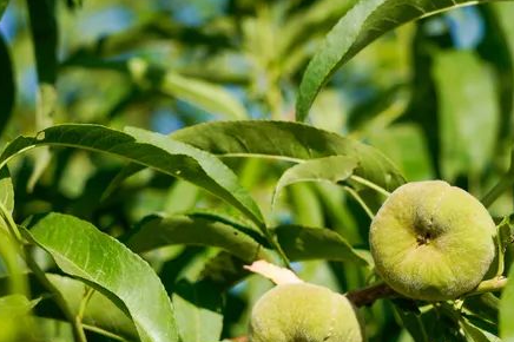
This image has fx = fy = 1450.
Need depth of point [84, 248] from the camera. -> 56.9 centimeters
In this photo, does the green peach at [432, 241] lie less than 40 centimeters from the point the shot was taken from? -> No
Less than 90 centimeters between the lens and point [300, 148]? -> Yes
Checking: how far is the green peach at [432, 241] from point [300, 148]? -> 10.2 centimeters
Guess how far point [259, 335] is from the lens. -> 59.9 centimeters
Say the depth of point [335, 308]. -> 60.1 centimeters
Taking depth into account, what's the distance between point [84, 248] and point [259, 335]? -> 8.1 centimeters
